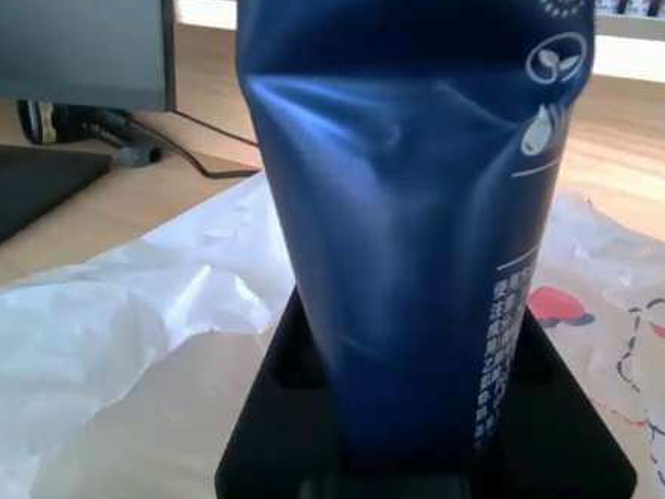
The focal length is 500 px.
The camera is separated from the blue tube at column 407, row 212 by 5 centimetres.
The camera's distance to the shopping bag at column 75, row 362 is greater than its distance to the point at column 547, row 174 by 7 centimetres.
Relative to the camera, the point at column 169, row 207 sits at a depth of 46 centimetres.
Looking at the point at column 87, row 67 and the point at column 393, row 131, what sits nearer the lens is the point at column 393, row 131.
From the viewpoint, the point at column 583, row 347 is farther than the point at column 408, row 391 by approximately 15 centimetres.
